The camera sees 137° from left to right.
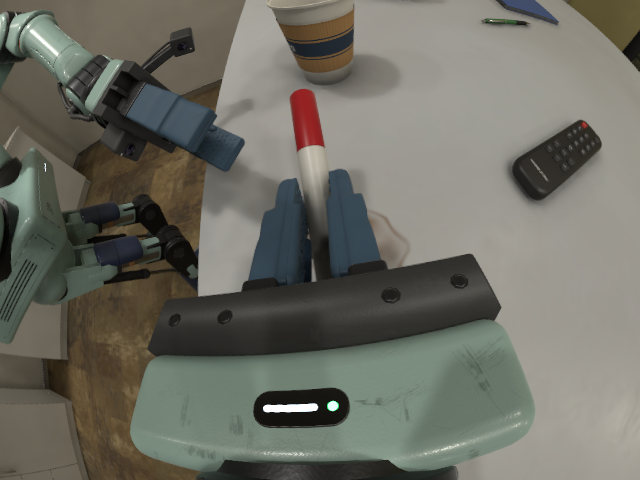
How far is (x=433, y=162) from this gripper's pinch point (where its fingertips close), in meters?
0.133

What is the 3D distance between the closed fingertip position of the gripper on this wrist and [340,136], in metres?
0.124

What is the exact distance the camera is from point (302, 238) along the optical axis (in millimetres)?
127

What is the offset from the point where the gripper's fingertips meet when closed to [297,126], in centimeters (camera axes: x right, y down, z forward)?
(-1.3, -4.5, 0.4)

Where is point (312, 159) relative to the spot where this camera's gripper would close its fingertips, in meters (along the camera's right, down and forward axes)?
(-0.003, -0.021, -0.001)

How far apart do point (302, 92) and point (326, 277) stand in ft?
0.390

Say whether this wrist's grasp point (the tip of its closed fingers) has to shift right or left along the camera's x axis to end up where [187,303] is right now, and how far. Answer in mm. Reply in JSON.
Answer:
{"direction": "left", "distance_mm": 39}

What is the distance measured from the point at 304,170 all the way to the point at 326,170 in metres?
0.013

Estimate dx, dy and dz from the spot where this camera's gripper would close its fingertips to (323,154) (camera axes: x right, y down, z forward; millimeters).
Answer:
(3, -25, 2)

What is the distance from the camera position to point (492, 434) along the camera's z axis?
0.031 metres

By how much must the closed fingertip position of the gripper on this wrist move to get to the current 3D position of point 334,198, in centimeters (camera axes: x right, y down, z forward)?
(0.8, 0.7, -3.3)

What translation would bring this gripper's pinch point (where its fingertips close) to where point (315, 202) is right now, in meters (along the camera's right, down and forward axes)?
(-0.001, 0.005, -0.004)

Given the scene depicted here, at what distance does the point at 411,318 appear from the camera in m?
0.055

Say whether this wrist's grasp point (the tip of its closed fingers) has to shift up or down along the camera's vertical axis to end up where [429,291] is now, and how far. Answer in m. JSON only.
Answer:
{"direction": "down", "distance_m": 0.038}

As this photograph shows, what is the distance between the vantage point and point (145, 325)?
1039mm

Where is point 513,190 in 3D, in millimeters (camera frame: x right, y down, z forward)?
(178, -46, 198)

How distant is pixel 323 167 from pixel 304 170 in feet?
0.037

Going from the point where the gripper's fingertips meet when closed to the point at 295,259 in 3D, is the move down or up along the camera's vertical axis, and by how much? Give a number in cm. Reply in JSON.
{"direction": "down", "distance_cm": 3.3}

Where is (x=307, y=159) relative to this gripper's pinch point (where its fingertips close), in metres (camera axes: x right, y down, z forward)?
(-0.006, -0.021, -0.001)

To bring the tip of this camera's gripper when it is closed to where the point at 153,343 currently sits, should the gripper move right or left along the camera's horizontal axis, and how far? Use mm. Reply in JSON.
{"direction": "left", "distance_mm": 47}
